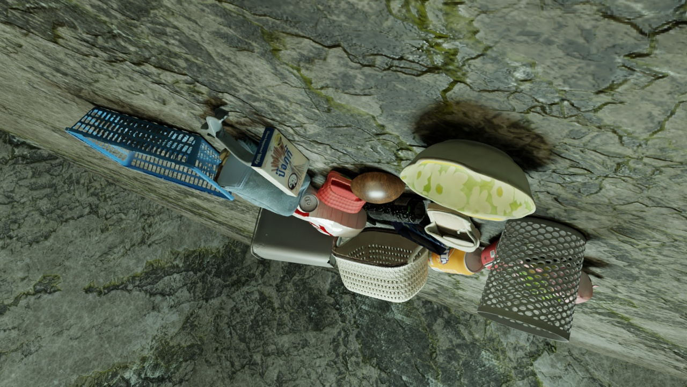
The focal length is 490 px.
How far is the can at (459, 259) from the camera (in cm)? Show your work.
Edges: (428, 262), (481, 261)
True size ≈ 13.3 cm
Size in the image = √((481 - 428)² + (262 - 261)²) = 53 px
Depth = focal length · true size / size in the image = 490 · 13.3 / 53 = 123.0 cm
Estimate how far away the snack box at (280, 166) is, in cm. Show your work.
Edges: (259, 144), (304, 178)
True size ≈ 11.0 cm
Size in the image = √((304 - 259)² + (178 - 144)²) = 56 px
Depth = focal length · true size / size in the image = 490 · 11.0 / 56 = 96.2 cm
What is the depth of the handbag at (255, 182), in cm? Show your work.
Edges: (223, 160), (299, 201)
True size ≈ 18.5 cm
Size in the image = √((299 - 223)² + (201 - 160)²) = 86 px
Depth = focal length · true size / size in the image = 490 · 18.5 / 86 = 105.4 cm
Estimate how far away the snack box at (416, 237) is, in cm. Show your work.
Edges: (392, 222), (445, 250)
True size ≈ 14.1 cm
Size in the image = √((445 - 392)² + (250 - 222)²) = 60 px
Depth = focal length · true size / size in the image = 490 · 14.1 / 60 = 115.2 cm
